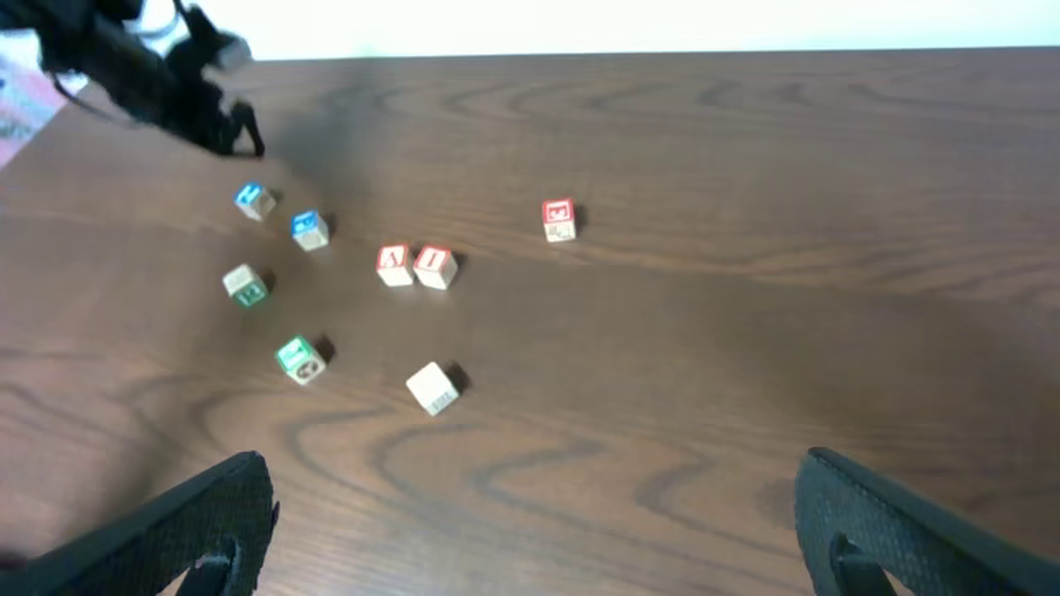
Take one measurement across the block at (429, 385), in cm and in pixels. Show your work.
True size ≈ 3.8 cm
Endpoints: (419, 372), (446, 406)
Apparent size = √((446 − 419)² + (406 − 372)²) = 43 px
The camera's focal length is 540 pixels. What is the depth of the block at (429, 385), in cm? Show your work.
Distance = focal length × true size / apparent size = 540 × 3.8 / 43 = 47.7 cm
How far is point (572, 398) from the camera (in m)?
0.47
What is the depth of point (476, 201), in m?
0.62
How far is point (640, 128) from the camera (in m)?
0.63
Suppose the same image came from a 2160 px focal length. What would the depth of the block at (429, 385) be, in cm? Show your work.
Distance = focal length × true size / apparent size = 2160 × 3.8 / 43 = 190.9 cm
